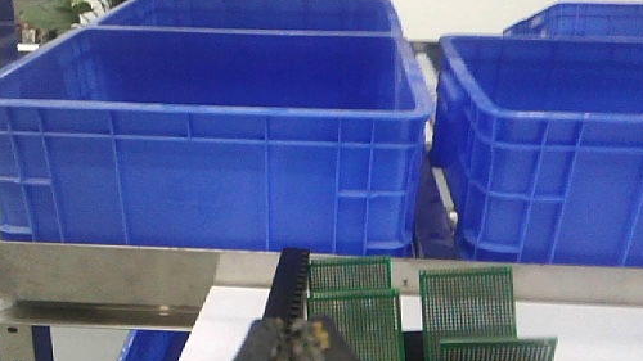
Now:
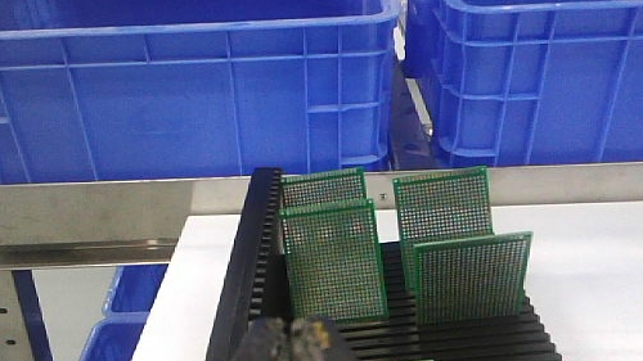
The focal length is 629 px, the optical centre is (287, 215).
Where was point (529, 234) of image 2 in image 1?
[554, 340]
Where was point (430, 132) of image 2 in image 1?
[454, 222]
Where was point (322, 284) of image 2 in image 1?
out of view
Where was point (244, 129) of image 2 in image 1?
[275, 207]
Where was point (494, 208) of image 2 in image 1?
[518, 306]
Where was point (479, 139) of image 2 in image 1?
[503, 234]
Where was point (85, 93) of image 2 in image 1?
[126, 162]
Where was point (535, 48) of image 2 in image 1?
[562, 154]
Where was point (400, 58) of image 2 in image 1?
[428, 148]
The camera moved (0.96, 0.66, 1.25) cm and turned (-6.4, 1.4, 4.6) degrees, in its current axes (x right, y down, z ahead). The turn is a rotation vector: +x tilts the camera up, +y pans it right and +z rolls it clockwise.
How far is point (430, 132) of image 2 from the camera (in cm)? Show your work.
Same point in image 1: (454, 222)
Lens distortion: small
Corrected for the turn = (454, 222) rotated by (6.4, -1.4, -4.6) degrees = (436, 139)
Shift in y = 139 - 132 = 7 px, too small to triangulate
Depth ≈ 63.9 cm
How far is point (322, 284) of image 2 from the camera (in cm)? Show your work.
Same point in image 1: out of view, so can't triangulate
Depth ≈ 39.7 cm
